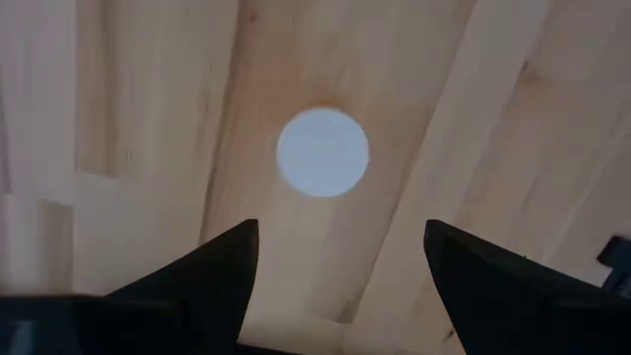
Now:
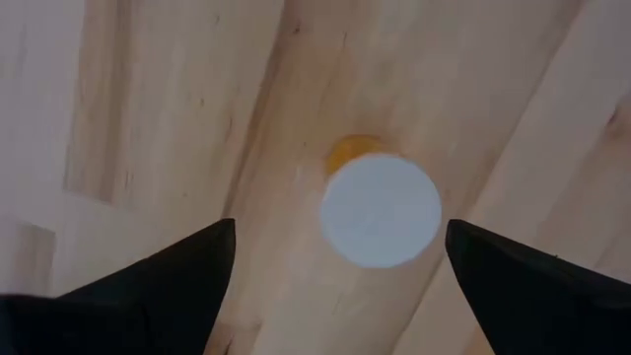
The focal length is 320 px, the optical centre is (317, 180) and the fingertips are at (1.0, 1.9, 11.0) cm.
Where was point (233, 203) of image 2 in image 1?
[216, 170]
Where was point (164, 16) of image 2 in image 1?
[142, 16]
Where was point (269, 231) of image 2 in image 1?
[250, 190]
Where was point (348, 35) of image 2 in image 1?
[296, 20]
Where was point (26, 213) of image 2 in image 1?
[44, 191]
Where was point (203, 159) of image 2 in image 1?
[188, 135]
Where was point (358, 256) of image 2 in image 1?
[315, 189]
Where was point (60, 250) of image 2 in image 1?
[77, 222]
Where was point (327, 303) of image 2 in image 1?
[306, 247]
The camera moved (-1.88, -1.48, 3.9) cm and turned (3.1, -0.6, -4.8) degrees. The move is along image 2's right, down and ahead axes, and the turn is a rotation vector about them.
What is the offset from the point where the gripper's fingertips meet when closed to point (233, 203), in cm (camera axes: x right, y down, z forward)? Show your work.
Match in image 1: (216, 170)
Lens distortion: small
With the camera's turn undone = (216, 170) rotated by (-3.1, 0.6, 4.8) degrees = (220, 179)
Shift in y = 179 − 203 = -24 px
Pixels from centre = 179 − 180 = -1 px
Depth = (focal length × move down − pixels from centre × move ahead) / shift = (320 × (-1.48) − (-1) × 3.9) / (-24) = (-473.6 − (-3.9)) / (-24) = -469.7 / (-24) = 19.6 cm
Right of the camera = (x − centre x) × depth / focal length = (233 − 317) × 19.6 / 320 = -5.1 cm
Down from the camera = (y − centre y) × depth / focal length = (203 − 180) × 19.6 / 320 = 1.4 cm
Offset = (right, down, depth) − fingertips = (-5.1, 1.4, 19.6) − (1.0, 1.9, 11.0) = (-6.1, -0.5, 8.6) cm
If I closed now, would that point be between the fingertips? no
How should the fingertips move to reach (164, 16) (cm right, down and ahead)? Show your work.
Match in image 1: (142, 16)
Lens distortion: small
With the camera's turn undone = (142, 16) rotated by (-3.1, 0.6, 4.8) degrees = (164, 25)
Shift in y = 25 − 16 = 9 px, too small to triangulate
Estimated depth ≈ 15.8 cm
Right of the camera ≈ -7.7 cm
Down from the camera ≈ -8.2 cm
Offset = (right, down, depth) − fingertips = (-7.7, -8.2, 15.8) − (1.0, 1.9, 11.0) = (-8.7, -10.1, 4.8) cm
If I closed now, would that point be between the fingertips? no
